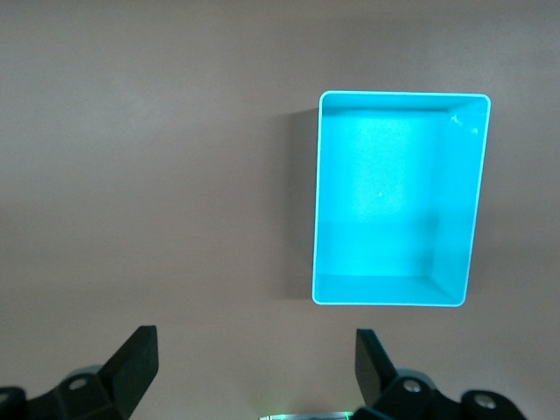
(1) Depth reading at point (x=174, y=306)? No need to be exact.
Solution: 64 cm
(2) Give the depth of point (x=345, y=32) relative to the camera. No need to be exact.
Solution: 55 cm
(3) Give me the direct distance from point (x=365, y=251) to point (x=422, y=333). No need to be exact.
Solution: 20 cm
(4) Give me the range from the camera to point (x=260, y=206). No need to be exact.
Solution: 60 cm
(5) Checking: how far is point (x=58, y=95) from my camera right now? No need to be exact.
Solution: 57 cm
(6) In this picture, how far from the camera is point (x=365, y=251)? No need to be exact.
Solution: 62 cm
